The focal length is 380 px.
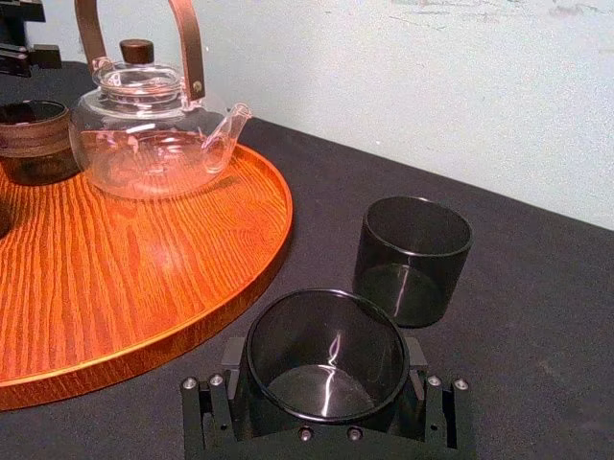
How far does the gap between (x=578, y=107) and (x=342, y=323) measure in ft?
1.01

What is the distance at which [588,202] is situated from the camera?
360mm

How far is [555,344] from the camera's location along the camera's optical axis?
0.23 metres

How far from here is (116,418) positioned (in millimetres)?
181

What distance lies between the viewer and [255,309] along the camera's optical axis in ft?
0.80

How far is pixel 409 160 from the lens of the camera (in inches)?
17.69

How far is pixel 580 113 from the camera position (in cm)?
33.3

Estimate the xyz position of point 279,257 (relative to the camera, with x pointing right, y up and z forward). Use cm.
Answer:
(-2.1, -1.6, 27.4)

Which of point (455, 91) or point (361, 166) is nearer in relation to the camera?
point (455, 91)

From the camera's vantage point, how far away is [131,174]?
1.028ft

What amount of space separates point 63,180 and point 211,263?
198mm

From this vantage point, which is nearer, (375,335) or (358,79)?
(375,335)

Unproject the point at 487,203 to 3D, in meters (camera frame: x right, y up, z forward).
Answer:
(0.178, 0.032, 0.375)

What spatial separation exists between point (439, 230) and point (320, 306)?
11.5cm

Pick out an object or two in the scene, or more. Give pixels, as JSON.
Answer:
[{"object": "dark glass", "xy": [326, 350]}]

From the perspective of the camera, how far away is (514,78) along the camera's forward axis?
0.35 m

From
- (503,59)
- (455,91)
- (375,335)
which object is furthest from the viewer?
(455,91)

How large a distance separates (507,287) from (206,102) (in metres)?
0.28
